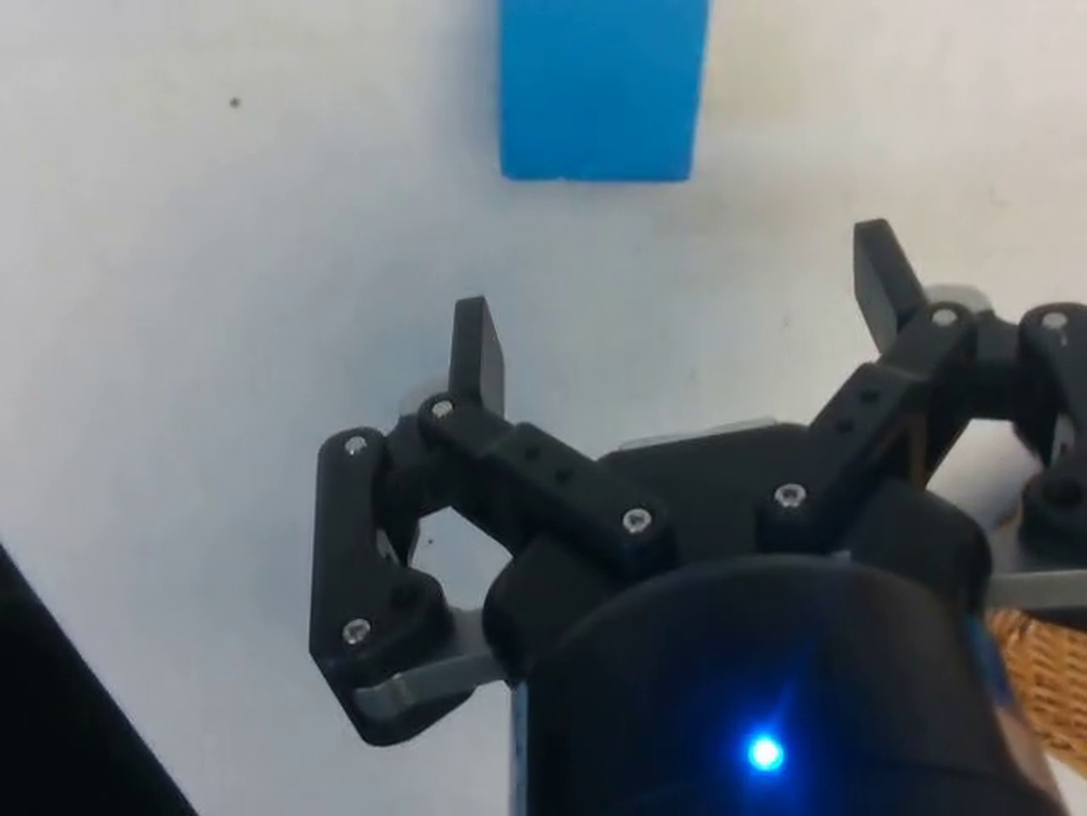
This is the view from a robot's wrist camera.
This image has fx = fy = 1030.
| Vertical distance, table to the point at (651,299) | 0 mm |
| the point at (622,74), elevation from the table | 54 mm |
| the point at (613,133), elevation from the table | 52 mm |
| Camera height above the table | 300 mm |
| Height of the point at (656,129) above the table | 53 mm |
